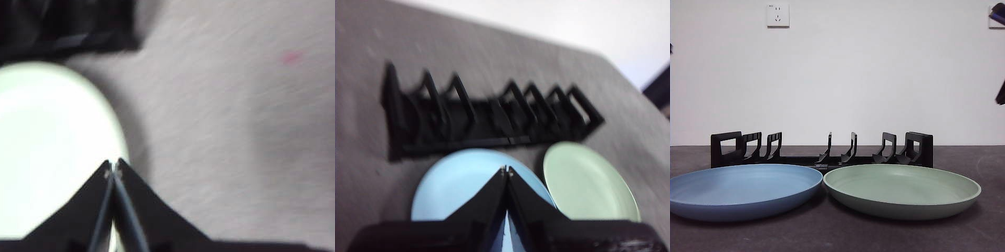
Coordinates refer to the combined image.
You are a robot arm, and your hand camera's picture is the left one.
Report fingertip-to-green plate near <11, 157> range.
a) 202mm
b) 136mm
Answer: a
